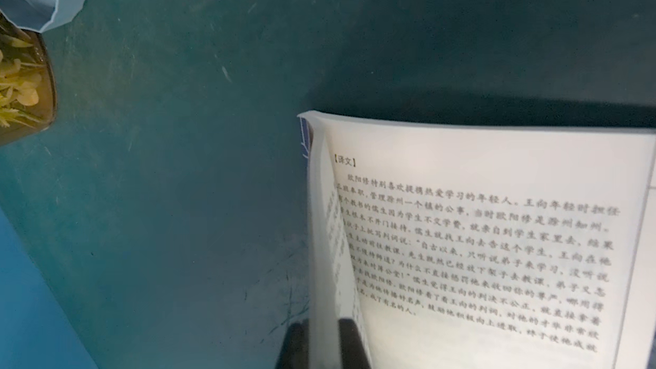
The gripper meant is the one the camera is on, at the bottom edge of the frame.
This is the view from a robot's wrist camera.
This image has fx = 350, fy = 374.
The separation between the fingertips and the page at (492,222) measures 8 cm.
